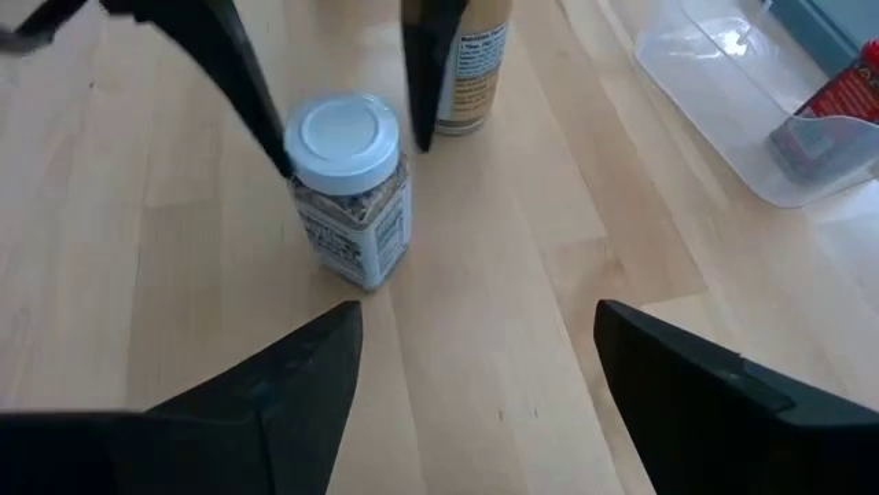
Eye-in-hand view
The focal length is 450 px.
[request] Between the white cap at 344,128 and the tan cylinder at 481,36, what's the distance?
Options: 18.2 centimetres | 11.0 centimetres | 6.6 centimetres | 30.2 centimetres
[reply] 11.0 centimetres
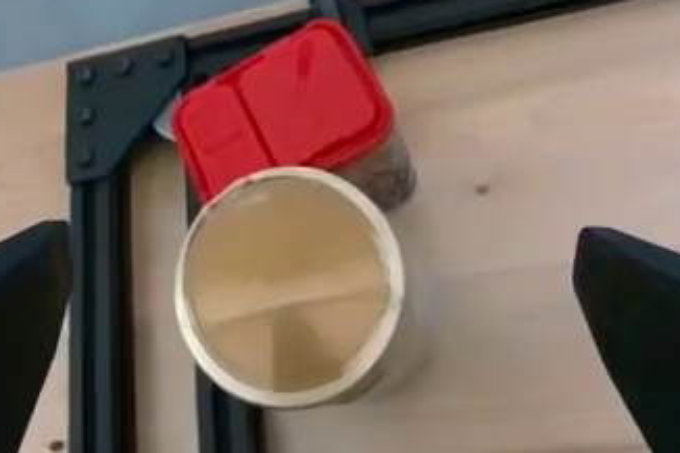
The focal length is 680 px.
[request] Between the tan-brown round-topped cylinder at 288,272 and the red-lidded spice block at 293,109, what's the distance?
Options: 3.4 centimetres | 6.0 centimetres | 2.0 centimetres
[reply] 6.0 centimetres
